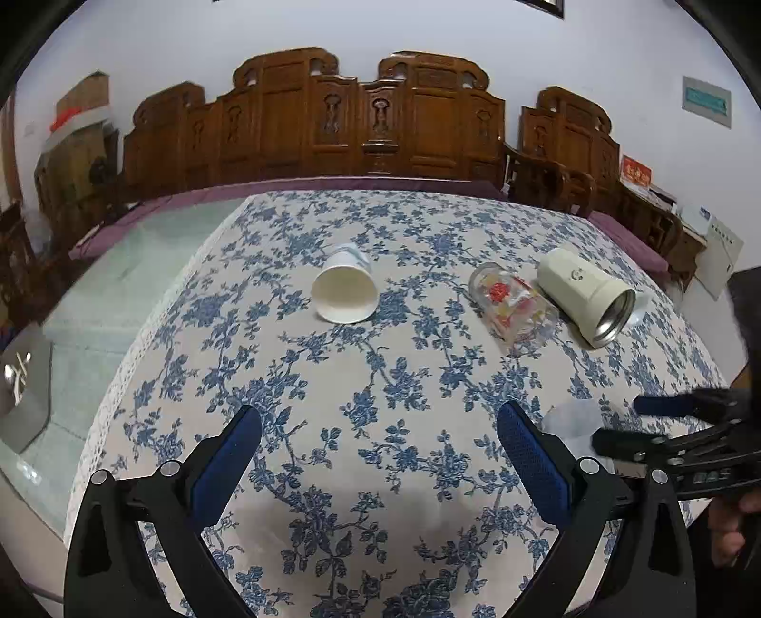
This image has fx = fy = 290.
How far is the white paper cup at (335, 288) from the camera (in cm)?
30.4
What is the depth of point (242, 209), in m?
0.581
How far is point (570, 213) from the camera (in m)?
0.830
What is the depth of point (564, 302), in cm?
32.5
